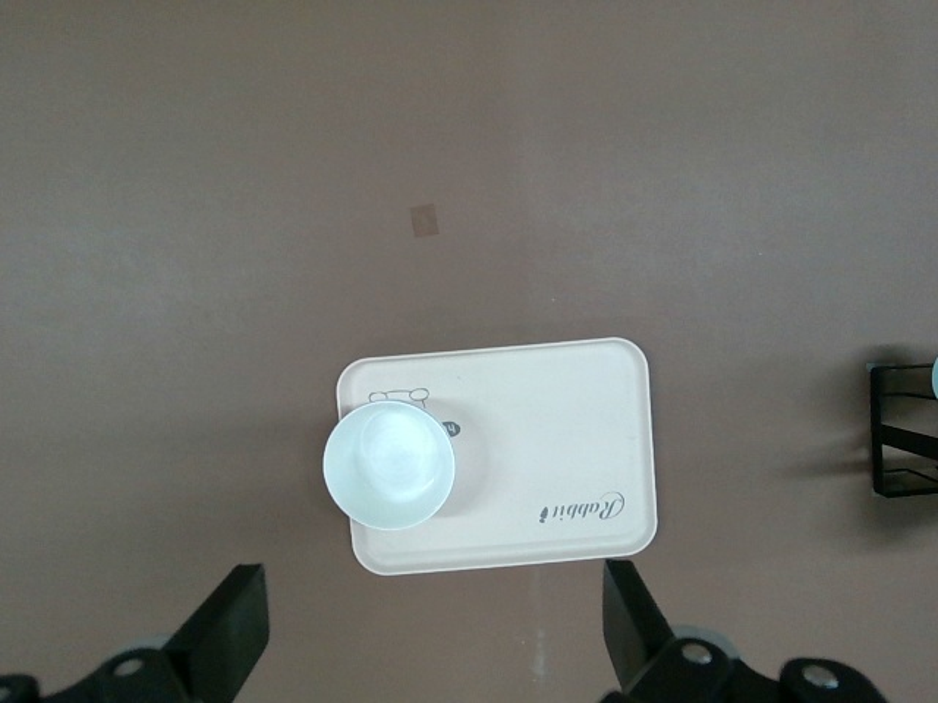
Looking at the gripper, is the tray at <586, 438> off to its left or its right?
It's right for the tray at <586, 438>.
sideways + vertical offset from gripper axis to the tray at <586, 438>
It's 0.123 m to the right and 0.054 m down in the gripper's frame.
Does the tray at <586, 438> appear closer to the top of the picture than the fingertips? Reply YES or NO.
YES.
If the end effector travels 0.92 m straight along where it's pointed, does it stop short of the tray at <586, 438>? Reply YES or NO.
NO
